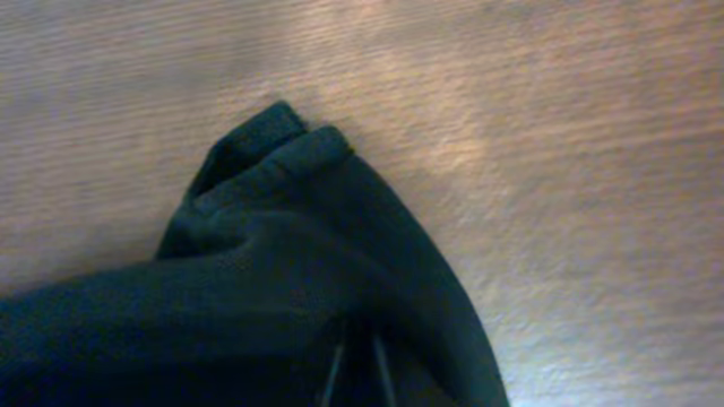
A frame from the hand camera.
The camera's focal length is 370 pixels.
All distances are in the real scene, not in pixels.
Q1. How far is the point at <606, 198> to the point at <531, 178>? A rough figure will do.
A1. 22 mm

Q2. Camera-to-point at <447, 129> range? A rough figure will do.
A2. 107 mm

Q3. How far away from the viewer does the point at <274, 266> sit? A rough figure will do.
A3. 104 mm

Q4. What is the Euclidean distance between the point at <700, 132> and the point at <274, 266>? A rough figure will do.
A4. 126 mm

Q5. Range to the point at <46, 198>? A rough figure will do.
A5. 110 mm

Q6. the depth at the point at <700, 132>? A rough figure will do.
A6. 103 mm

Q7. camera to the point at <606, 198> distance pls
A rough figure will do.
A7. 102 mm

